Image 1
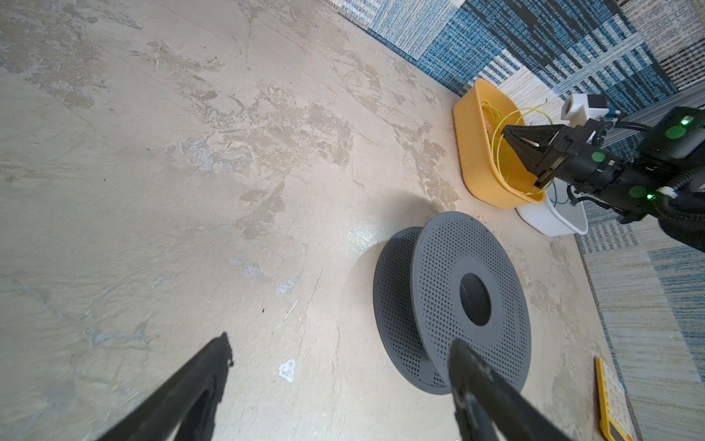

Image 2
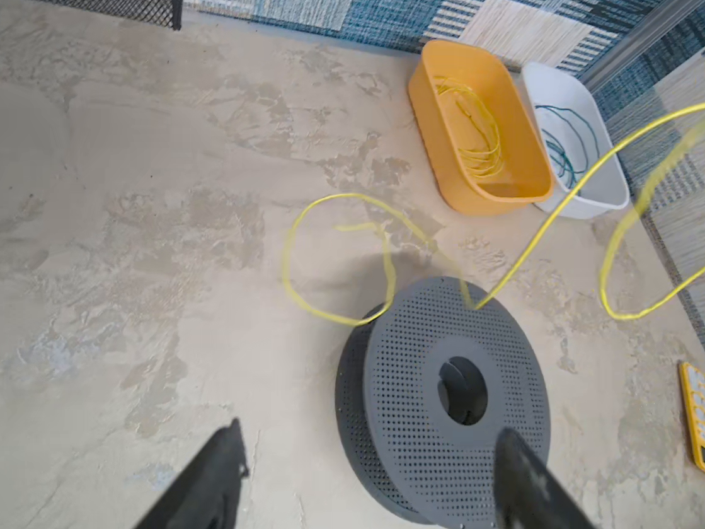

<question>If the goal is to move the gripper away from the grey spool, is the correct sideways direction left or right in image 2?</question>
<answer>left</answer>
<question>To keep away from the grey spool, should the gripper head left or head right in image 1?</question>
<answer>left</answer>
